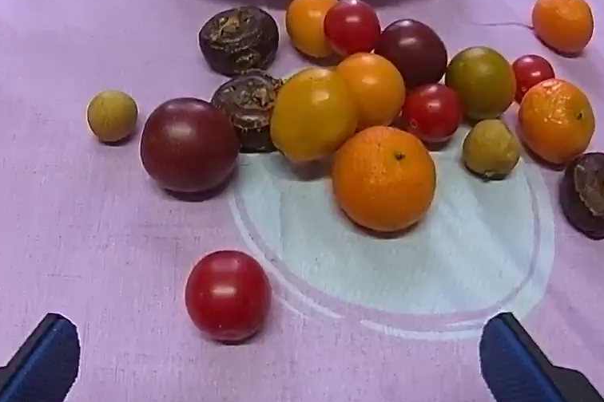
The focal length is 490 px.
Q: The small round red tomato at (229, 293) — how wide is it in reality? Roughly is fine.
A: 3cm
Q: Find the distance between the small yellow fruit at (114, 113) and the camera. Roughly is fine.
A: 22cm
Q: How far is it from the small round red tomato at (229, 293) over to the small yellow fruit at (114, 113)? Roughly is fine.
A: 11cm
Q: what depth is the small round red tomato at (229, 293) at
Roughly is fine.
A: 16cm
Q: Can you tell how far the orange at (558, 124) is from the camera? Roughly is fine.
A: 21cm
